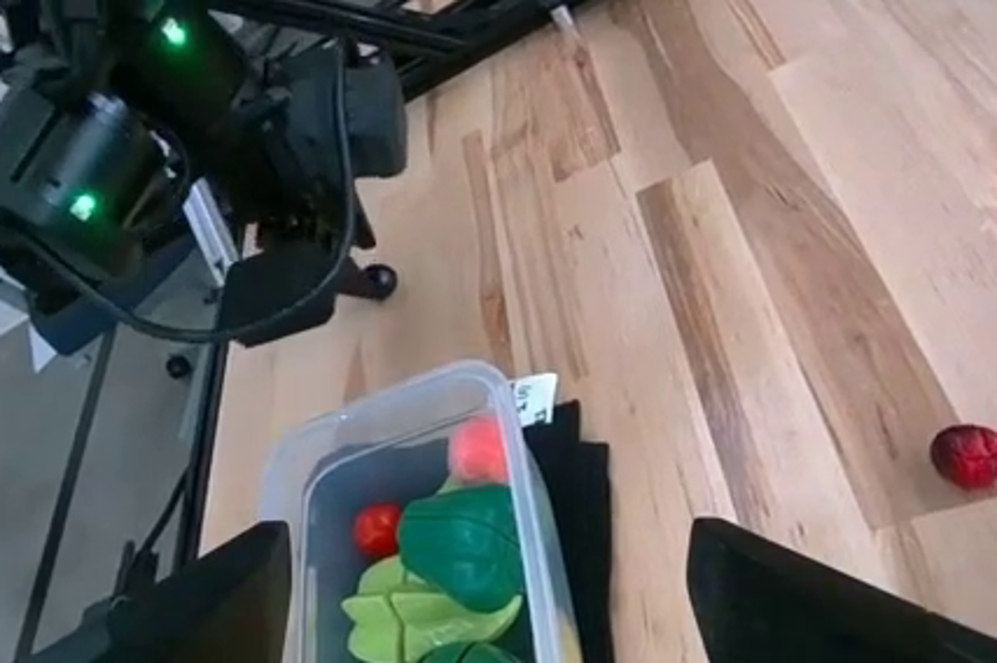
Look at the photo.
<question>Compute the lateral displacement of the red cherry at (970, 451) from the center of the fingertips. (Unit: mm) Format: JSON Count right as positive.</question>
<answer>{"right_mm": 176}</answer>
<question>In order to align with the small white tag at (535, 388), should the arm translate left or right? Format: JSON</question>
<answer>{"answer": "right"}</answer>
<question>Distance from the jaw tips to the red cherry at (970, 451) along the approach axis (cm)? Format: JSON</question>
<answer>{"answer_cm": 15}</answer>
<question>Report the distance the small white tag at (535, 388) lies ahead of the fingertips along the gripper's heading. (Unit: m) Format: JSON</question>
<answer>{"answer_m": 0.28}</answer>
